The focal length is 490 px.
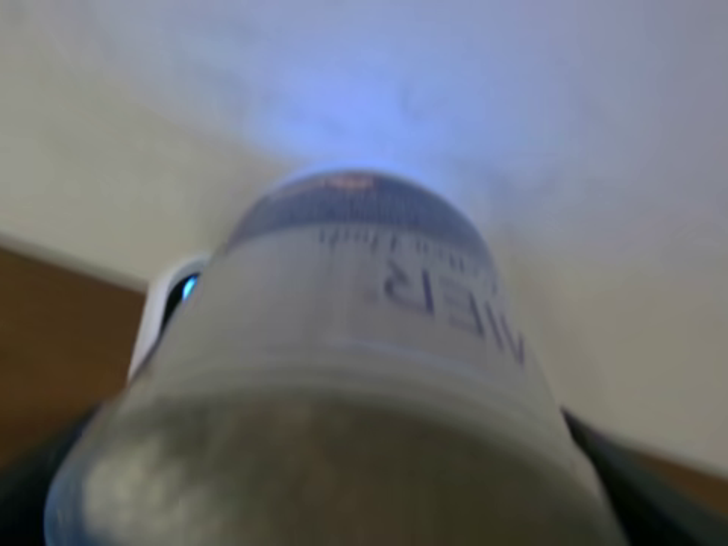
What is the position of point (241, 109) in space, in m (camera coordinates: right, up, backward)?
(-0.052, 0.069, -0.204)

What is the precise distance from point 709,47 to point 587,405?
0.210 meters

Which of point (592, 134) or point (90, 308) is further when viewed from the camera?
point (90, 308)

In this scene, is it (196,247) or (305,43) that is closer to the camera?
(305,43)

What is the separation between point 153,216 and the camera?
24.7cm

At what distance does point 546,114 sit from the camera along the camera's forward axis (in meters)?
0.193

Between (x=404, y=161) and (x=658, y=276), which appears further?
(x=658, y=276)

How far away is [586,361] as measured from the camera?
286mm

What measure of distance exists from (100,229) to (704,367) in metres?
0.334

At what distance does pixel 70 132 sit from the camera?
0.219m

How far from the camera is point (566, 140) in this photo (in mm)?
199

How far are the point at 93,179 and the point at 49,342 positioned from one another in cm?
9.0

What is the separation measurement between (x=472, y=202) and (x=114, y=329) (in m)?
0.202

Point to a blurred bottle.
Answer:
[340, 364]

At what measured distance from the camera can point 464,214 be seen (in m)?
0.229

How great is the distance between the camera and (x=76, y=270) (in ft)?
0.915

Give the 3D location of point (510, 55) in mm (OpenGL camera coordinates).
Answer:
(52, 78, -180)

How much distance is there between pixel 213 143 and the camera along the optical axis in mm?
216
